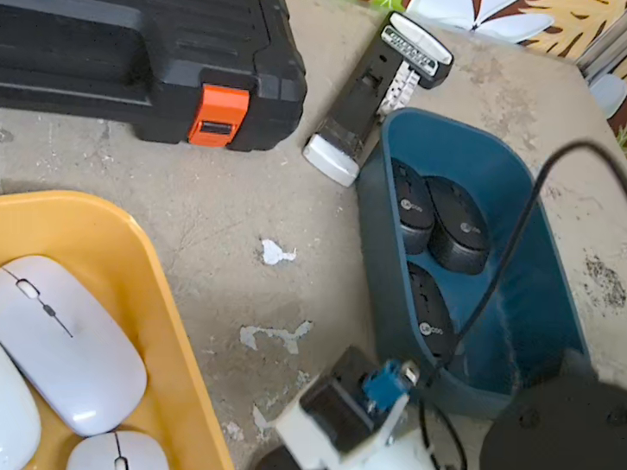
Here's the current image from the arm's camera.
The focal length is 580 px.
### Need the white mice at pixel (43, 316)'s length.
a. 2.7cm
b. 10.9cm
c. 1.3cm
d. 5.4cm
b. 10.9cm

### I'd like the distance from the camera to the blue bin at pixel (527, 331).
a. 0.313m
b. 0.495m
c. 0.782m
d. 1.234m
b. 0.495m

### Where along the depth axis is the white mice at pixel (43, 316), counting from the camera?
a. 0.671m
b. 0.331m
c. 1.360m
b. 0.331m

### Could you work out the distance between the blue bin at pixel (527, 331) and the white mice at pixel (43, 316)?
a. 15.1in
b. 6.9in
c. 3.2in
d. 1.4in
a. 15.1in

